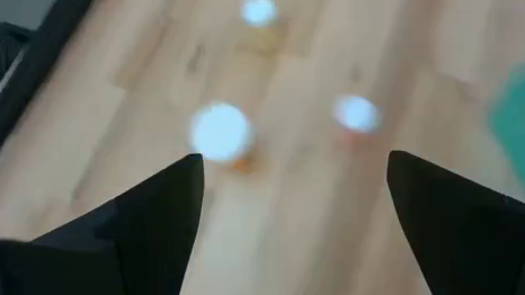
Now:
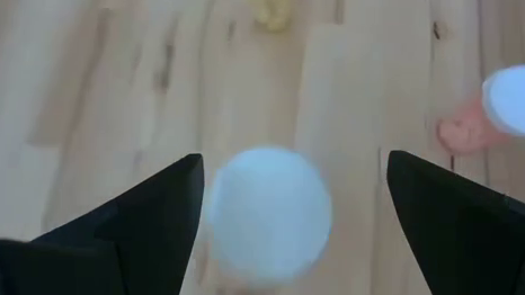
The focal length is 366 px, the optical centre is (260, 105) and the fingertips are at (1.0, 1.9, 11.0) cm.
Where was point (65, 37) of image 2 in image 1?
[143, 29]
